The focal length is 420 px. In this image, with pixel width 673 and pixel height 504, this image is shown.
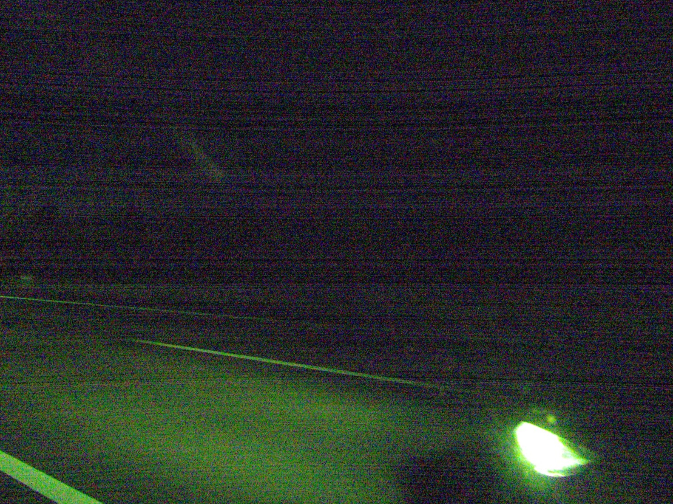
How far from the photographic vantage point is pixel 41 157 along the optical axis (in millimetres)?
72581

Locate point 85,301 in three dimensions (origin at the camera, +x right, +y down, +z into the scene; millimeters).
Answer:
(-10366, 1947, 16856)

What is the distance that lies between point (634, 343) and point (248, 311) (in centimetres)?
1027

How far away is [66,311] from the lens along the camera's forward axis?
13250 millimetres

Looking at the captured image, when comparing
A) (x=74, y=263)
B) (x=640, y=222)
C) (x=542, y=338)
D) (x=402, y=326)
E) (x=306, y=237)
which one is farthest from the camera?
(x=74, y=263)

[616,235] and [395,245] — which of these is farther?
[395,245]

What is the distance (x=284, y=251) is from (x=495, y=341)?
35.4m

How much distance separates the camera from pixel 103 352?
23.1 feet

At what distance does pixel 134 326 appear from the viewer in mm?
10063

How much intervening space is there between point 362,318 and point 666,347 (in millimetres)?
6769

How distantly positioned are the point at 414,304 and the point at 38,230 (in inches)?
2334

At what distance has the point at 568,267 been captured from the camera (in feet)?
137

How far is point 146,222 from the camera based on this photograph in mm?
54501

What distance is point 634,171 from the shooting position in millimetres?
24041

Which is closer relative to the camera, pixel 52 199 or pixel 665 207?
pixel 665 207

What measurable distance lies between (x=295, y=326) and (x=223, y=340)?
2500mm

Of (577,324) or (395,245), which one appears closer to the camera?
(577,324)

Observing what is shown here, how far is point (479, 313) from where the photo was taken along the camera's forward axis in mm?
12529

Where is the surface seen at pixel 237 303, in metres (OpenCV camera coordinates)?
(-3.95, 1.98, 16.49)

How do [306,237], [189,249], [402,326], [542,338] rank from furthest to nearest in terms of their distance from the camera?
1. [306,237]
2. [189,249]
3. [402,326]
4. [542,338]

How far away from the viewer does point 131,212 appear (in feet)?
175

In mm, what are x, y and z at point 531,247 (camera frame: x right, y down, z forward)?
(20457, -412, 44520)

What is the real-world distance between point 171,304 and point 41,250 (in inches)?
1927
